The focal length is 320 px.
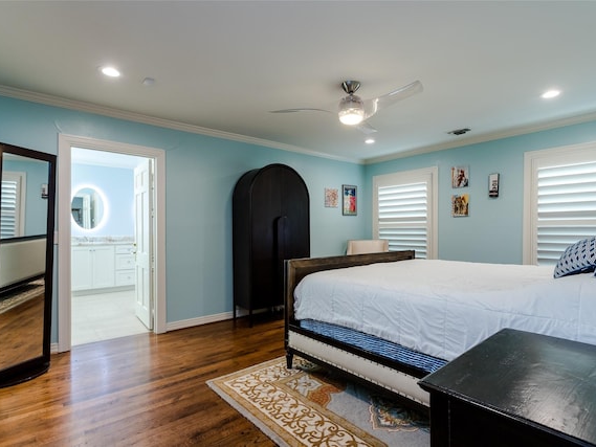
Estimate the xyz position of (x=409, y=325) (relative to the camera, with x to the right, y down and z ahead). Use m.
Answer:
(0.64, 0.59, 1.87)

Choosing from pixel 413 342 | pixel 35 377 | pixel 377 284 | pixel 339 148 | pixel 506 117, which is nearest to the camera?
pixel 413 342

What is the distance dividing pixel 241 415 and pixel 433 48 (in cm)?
276

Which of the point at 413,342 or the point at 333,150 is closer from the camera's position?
the point at 413,342

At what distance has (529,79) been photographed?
271 cm

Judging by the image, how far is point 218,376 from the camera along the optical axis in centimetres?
261

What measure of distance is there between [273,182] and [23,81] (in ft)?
8.33

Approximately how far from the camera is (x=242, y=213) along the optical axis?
406 cm

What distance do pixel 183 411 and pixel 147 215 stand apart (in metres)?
2.42

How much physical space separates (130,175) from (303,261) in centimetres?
541

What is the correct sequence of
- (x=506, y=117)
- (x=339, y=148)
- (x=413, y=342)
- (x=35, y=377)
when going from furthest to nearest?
(x=339, y=148) > (x=506, y=117) > (x=35, y=377) > (x=413, y=342)

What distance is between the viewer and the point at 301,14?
1.86 meters

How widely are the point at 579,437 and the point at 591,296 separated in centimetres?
104

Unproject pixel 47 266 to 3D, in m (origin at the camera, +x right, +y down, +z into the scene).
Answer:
(-2.18, 0.37, 2.82)

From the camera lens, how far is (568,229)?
3.68 metres

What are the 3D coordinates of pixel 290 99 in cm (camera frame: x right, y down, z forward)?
(-7, -119, 312)

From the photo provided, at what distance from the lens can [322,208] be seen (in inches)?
210

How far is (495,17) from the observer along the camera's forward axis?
74.9 inches

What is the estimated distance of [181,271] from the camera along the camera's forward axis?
3.87 m

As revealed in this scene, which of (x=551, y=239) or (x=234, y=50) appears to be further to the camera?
(x=551, y=239)

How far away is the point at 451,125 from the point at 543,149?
1.10m

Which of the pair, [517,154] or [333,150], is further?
[333,150]

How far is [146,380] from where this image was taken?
2559 millimetres
